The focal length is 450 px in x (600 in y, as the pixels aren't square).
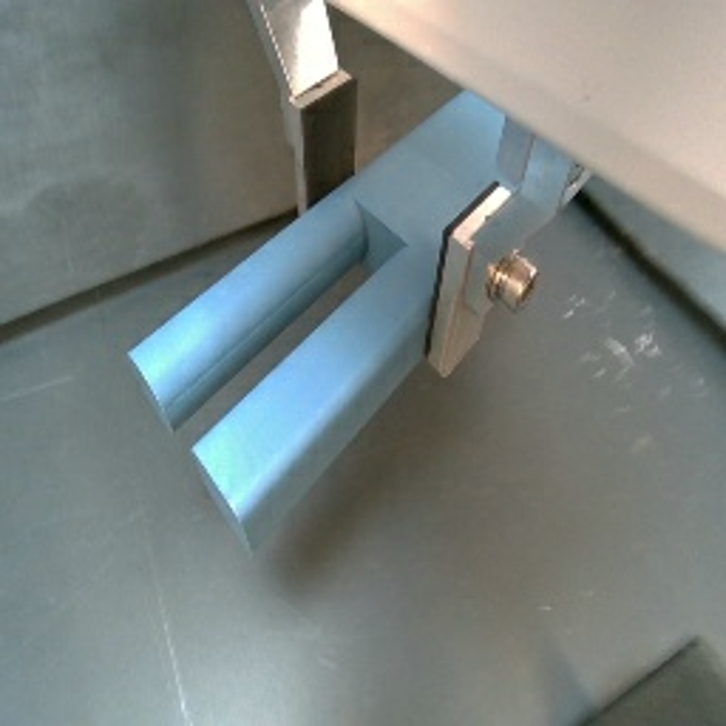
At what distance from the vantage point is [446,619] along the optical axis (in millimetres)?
152

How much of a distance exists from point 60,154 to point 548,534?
0.239 metres

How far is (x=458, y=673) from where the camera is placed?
0.144 m

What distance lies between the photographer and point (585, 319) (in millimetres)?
216

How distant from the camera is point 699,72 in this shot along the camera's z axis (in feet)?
0.166

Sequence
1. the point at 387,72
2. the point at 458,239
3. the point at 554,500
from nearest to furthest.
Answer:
the point at 458,239, the point at 554,500, the point at 387,72

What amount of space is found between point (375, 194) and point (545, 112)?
3.92 inches

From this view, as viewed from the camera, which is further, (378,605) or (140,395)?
(140,395)

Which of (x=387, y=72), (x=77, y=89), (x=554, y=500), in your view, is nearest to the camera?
(x=554, y=500)

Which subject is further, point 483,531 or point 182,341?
point 483,531

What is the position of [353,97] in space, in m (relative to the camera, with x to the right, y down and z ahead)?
(-0.001, -0.069, 0.152)

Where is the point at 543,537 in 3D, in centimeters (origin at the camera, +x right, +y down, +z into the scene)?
(7.1, 4.8, 16.6)

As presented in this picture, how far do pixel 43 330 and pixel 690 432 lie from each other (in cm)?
29.2

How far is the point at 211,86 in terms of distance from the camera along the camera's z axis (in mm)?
216

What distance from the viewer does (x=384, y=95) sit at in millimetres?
249

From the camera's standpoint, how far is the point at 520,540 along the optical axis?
16.5 cm

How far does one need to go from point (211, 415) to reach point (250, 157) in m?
0.105

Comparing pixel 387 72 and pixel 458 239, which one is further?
pixel 387 72

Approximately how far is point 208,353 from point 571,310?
6.89 inches

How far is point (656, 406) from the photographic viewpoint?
0.634ft

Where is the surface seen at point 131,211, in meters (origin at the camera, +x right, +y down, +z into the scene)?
(-0.106, -0.055, 0.211)

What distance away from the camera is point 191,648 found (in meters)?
0.146

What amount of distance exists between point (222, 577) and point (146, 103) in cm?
16.5
